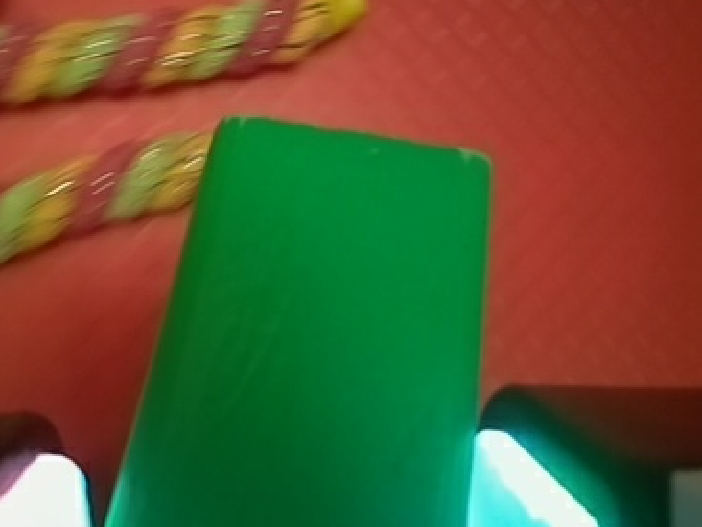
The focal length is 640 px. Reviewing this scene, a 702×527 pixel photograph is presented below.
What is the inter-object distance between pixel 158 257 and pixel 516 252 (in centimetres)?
9.4

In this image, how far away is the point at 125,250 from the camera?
0.146m

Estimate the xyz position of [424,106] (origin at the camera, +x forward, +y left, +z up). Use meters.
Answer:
(0.166, -0.019, 0.041)

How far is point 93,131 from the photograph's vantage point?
142 millimetres

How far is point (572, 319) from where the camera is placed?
0.181 meters

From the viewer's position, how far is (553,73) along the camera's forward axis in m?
0.177

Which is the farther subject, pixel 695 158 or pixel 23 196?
pixel 695 158

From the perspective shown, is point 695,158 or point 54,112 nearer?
point 54,112

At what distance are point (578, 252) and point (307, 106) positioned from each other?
0.084m

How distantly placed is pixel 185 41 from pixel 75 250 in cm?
5.6

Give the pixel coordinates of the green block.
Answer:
(304, 409)

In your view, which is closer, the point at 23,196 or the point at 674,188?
the point at 23,196

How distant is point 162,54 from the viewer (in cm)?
14.2

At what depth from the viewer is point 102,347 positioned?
145 millimetres

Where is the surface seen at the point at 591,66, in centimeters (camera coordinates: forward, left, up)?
(18.0, -6.6, 5.4)

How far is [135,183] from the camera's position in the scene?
0.466 ft

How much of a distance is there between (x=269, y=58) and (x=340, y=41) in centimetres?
2.0

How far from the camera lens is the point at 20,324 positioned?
5.48 inches
